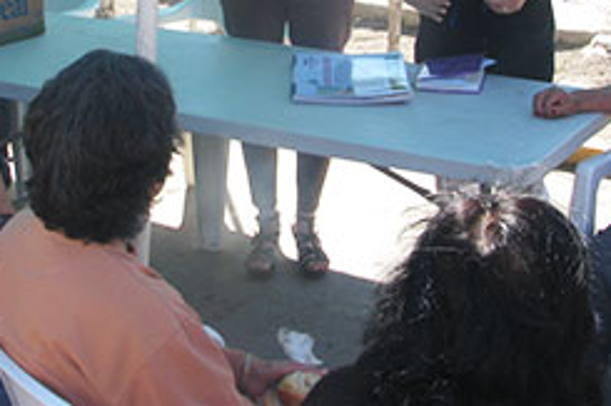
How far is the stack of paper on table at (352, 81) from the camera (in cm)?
331.6
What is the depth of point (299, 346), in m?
2.30
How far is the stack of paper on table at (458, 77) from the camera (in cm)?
335.2
